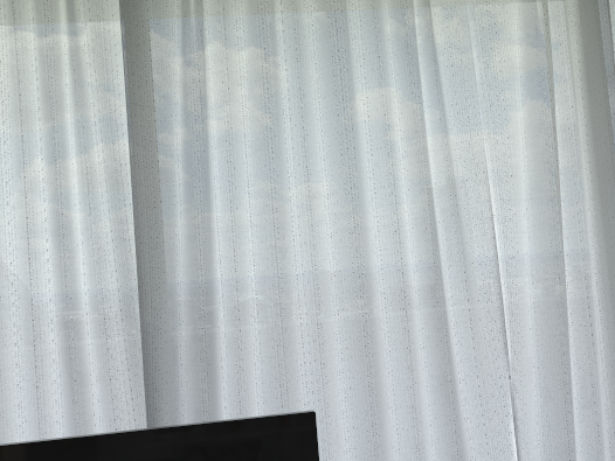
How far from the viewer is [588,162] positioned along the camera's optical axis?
3335 mm

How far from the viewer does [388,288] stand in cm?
321

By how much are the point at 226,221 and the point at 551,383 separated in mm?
1125

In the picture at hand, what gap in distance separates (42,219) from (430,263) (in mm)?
1174

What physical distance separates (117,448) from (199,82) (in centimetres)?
154

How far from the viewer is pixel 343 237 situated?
3.16 meters

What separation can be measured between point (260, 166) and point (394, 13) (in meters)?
0.65

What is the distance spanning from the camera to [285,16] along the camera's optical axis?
125 inches

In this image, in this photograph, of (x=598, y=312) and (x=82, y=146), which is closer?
(x=82, y=146)

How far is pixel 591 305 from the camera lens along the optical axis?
3.26m

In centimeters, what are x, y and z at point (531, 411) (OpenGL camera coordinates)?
(70, -56, -325)

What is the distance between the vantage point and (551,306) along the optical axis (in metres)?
3.23

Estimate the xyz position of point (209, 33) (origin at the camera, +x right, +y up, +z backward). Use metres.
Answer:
(-0.30, 0.61, -3.16)

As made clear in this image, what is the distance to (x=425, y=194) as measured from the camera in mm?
3164

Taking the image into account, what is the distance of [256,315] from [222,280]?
0.49 feet

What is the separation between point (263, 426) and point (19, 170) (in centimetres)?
157

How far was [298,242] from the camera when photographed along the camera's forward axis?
3.17m

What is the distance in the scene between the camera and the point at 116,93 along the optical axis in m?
3.10

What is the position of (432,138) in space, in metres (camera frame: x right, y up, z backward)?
(0.39, 0.29, -3.24)

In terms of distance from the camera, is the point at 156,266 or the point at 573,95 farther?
the point at 573,95
